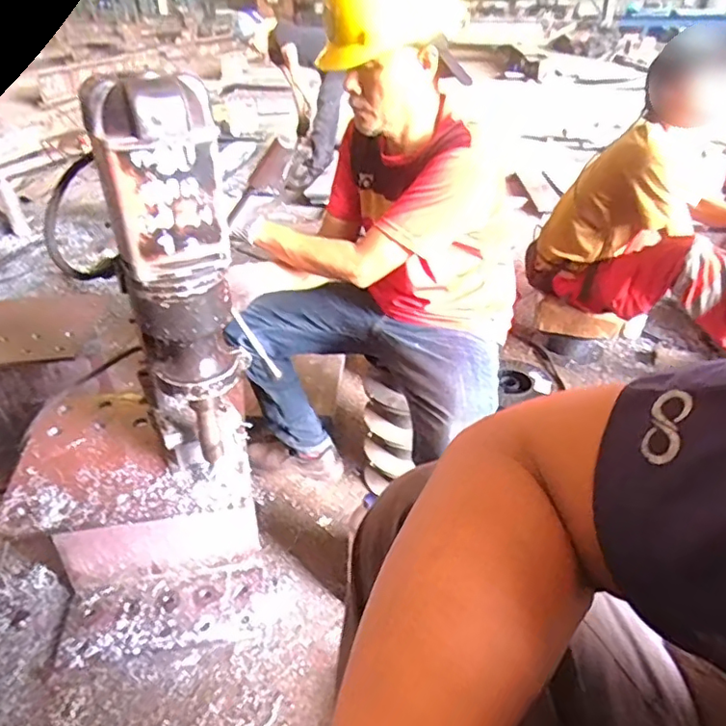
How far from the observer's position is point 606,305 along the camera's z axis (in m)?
2.010

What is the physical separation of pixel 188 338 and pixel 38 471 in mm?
500

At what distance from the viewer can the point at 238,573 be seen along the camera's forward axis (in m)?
1.354

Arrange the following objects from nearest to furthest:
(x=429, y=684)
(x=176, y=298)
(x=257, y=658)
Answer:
(x=429, y=684) → (x=176, y=298) → (x=257, y=658)

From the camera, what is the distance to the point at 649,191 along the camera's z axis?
70.00 inches

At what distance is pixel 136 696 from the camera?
3.691ft

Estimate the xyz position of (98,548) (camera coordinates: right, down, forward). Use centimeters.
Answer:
(-59.1, 41.4, 129.8)

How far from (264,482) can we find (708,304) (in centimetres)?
138.5

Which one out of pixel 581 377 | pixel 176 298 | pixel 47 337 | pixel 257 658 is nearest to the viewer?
pixel 176 298

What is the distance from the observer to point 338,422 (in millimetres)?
1896

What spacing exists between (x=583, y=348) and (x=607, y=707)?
6.640 feet

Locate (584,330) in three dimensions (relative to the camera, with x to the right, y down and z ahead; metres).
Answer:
(0.819, -0.119, 2.143)

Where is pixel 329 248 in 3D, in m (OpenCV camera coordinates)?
(-0.063, -0.216, 1.101)

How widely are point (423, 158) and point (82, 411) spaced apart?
0.886 metres

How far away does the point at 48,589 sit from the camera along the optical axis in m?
1.329

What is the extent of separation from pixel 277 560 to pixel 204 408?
625mm

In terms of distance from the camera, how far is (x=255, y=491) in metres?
1.587

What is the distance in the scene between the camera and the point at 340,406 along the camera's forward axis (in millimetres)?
1906

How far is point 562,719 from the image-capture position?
35.0 cm

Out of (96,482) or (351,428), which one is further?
(351,428)

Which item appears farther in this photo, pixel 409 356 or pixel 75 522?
pixel 409 356

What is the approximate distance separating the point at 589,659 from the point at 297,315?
3.652 ft

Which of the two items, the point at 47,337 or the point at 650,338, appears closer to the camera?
the point at 47,337
